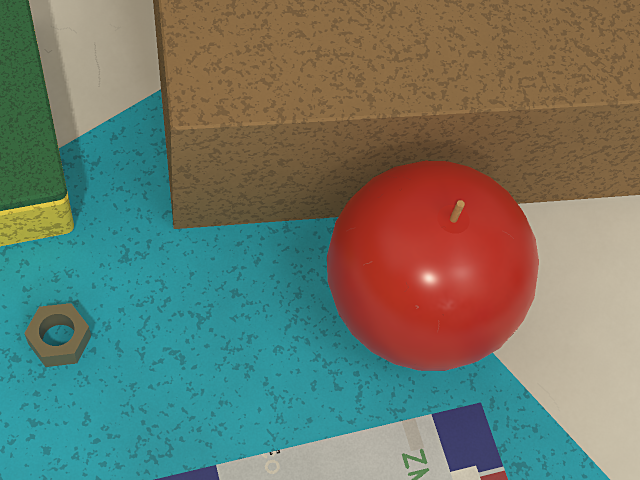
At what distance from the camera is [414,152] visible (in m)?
0.37

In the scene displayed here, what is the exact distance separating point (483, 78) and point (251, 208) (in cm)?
9.9

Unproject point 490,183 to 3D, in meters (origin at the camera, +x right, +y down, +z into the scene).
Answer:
(0.058, -0.019, 0.349)

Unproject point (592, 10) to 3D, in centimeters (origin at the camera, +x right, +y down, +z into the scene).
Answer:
(10.0, -8.4, 37.9)

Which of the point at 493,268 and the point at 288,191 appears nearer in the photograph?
the point at 493,268

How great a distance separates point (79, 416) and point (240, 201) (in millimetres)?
97

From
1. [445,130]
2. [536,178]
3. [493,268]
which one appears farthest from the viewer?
[536,178]

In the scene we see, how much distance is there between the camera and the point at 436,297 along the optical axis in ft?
1.08

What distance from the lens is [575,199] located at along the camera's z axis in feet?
1.39

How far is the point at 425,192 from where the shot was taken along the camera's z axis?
33.8 cm

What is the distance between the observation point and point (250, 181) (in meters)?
0.37

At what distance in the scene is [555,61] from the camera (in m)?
0.36

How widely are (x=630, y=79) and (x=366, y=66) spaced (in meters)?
0.10

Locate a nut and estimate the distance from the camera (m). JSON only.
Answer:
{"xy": [51, 320], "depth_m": 0.368}

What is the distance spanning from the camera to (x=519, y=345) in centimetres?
39.1

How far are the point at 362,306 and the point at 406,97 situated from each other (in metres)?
0.07

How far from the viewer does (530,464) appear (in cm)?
36.9

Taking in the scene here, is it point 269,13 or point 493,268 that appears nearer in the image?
point 493,268
